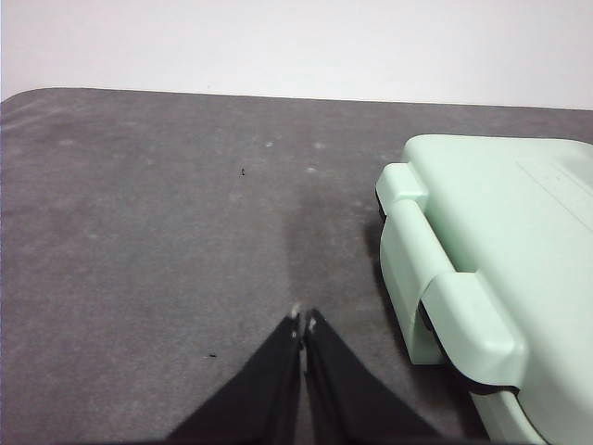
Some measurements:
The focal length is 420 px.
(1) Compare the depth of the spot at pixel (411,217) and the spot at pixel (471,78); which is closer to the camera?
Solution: The spot at pixel (411,217)
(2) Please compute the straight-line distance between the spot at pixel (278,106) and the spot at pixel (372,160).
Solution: About 0.220 m
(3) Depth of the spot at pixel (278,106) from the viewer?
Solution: About 0.651 m
